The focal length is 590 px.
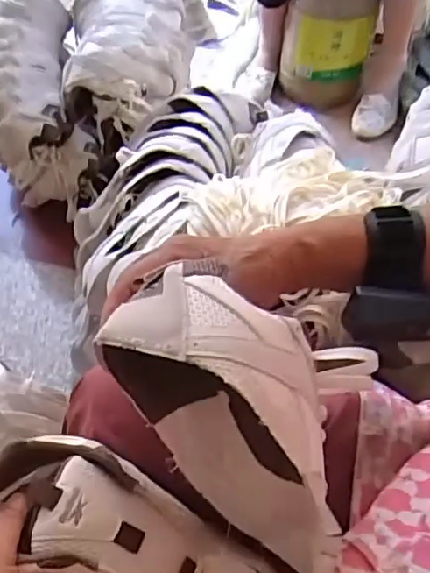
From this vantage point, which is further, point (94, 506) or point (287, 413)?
point (94, 506)

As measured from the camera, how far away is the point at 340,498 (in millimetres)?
420

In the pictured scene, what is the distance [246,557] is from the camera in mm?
434

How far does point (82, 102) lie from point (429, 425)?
0.770 metres

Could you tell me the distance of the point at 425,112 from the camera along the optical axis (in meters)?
0.906

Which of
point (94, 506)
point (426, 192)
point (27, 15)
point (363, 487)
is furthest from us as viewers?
point (27, 15)

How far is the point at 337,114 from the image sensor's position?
1.542m

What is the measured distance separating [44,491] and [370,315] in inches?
9.79

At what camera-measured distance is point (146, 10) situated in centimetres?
105.1

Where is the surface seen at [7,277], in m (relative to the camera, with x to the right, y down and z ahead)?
(-0.403, -0.017, 1.104)

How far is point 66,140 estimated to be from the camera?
1.030 metres

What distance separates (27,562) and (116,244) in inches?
19.80

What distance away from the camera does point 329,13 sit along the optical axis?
57.31 inches

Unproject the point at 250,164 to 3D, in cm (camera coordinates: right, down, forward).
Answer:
(4.7, -18.2, 92.4)

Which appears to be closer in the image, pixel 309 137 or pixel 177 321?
pixel 177 321

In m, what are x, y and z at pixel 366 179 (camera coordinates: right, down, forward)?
(0.196, -0.140, 0.839)

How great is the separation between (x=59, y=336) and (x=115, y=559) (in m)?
0.660

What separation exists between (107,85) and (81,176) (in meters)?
0.205

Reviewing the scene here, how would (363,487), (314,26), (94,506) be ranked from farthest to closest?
(314,26)
(363,487)
(94,506)

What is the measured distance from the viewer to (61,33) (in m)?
1.105

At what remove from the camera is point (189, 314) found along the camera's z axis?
340mm

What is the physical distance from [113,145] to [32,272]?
283mm

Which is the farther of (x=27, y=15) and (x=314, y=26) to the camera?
(x=314, y=26)
